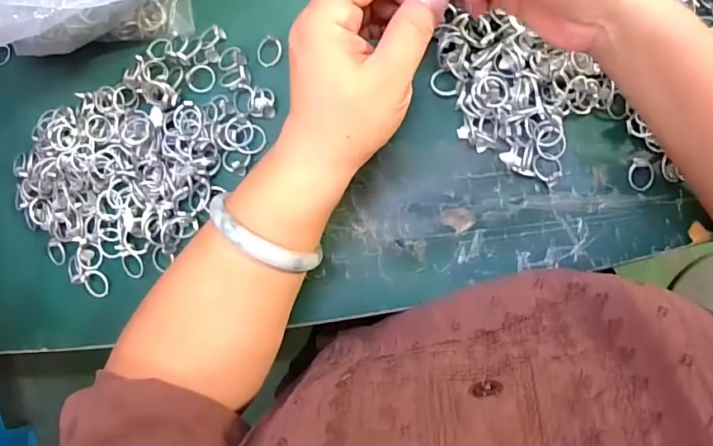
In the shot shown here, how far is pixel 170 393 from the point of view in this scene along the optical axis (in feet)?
0.818

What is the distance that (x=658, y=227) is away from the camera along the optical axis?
11.34 inches

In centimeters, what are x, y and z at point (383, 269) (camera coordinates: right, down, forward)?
(1.7, 2.8, 30.9)

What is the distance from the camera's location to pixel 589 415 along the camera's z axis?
0.186m

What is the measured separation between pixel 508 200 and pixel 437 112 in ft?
0.232

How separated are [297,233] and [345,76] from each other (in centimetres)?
8.5

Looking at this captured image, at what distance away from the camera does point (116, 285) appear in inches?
13.01

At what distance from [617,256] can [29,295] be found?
0.432m

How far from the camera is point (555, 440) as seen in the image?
0.608ft

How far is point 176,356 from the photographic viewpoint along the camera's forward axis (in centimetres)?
26.2

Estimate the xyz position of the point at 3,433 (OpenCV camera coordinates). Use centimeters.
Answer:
(-90.4, 54.0, 97.4)

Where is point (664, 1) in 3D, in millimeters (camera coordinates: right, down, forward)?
(142, -102, 187)

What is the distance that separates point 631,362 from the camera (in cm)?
20.1

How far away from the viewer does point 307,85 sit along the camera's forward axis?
0.228 m

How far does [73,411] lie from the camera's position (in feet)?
0.781
